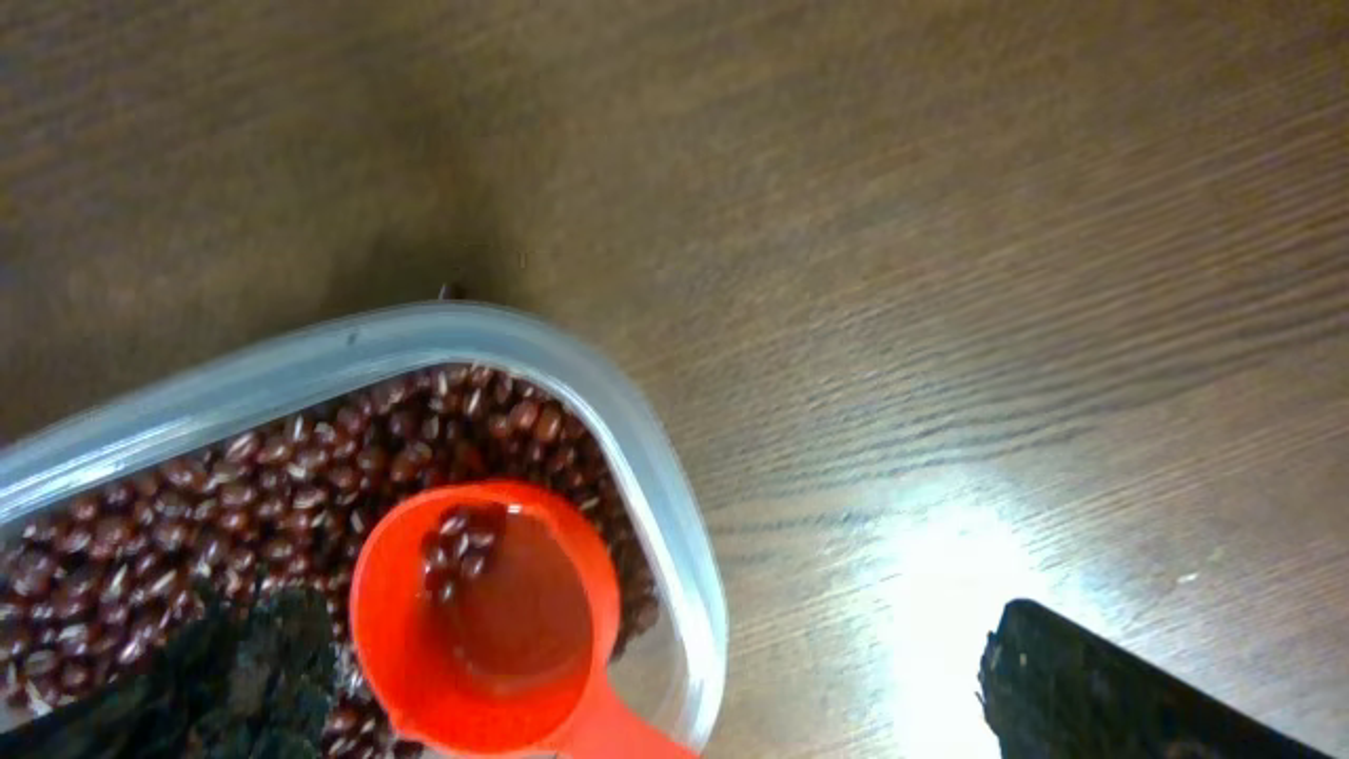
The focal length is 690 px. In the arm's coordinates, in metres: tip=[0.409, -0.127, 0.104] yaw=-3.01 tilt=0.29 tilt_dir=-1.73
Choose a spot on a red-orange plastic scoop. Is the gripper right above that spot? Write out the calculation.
Red-orange plastic scoop: pixel (485, 675)
Going straight down, the gripper lands at: (651, 527)
Offset right in the image ≈ -0.037 m
Offset up in the image ≈ -0.046 m
Image right, in the arm's axes = (cos(yaw), sin(yaw)) = (cos(-3.01), sin(-3.01)) = (-0.991, -0.131)
Image up, in the arm's axes = (-sin(yaw), cos(yaw)) = (0.131, -0.991)
Move = offset right × image right + offset up × image up = -0.037 × (-0.991, -0.131) + (-0.046) × (0.131, -0.991) = (0.031, 0.050) m
New position = tip + move = (0.409, -0.127) + (0.031, 0.050) = (0.440, -0.077) m
Distance to move = √(0.031² + 0.050²) = 0.059 m
Lined up (within 0.02 m)? 0.059 ≥ 0.02, so no
